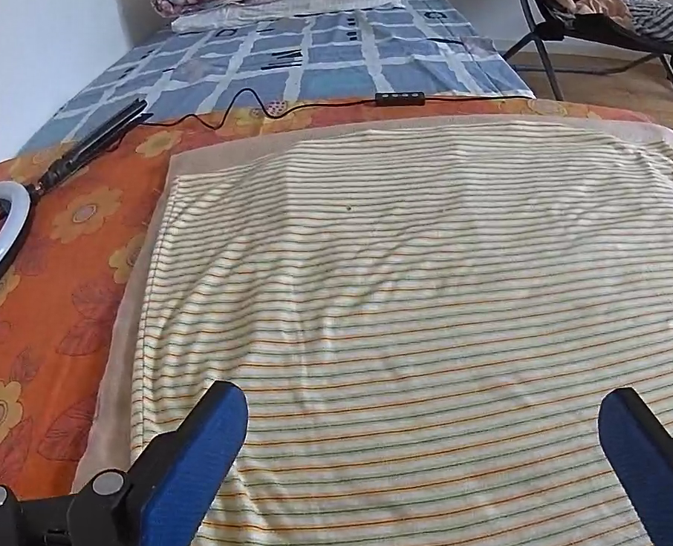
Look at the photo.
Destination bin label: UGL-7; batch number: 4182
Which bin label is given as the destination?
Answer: UGL-7
How far into the scene is point [527, 57], counting from the camera (mm)?
Answer: 1578 mm.
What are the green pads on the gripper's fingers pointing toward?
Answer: The pads are blue, not green; they point toward the striped cloth.
Is point [373, 471] at less than 440 mm from the camera? True or false?
Answer: True.
Which sits further from the lens, the striped towel at [440, 329] or point [246, 267]?
Answer: Point [246, 267].
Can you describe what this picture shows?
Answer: A striped cloth lies spread over an orange floral cover between two blue-padded gripper fingers, with a black cable and a blue and white patterned cover behind it.
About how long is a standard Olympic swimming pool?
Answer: 50 metres
If I drew a straight line from the striped towel at [440, 329] to point [41, 139], how long would it be (mm)?
Answer: 862 mm.
